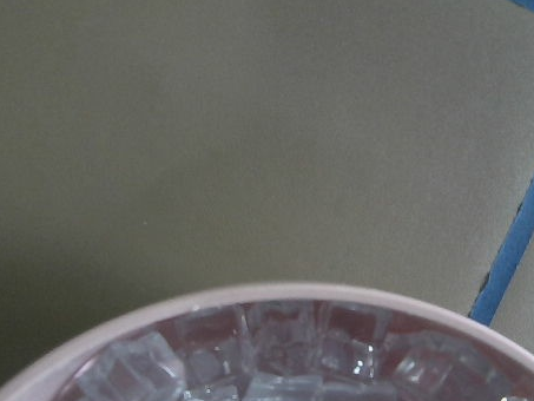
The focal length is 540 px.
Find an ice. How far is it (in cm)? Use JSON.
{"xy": [283, 330], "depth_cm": 17.5}
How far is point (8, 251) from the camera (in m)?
0.215
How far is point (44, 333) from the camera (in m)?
0.221
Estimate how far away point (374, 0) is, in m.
0.212
